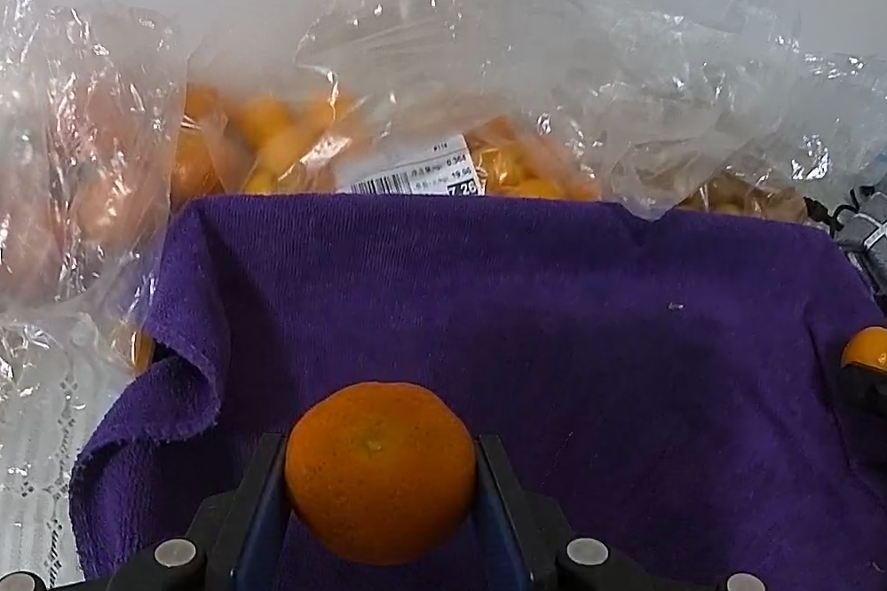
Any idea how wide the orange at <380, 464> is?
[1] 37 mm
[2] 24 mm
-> [1]
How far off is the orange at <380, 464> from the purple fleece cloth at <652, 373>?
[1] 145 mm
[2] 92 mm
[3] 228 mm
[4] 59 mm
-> [1]
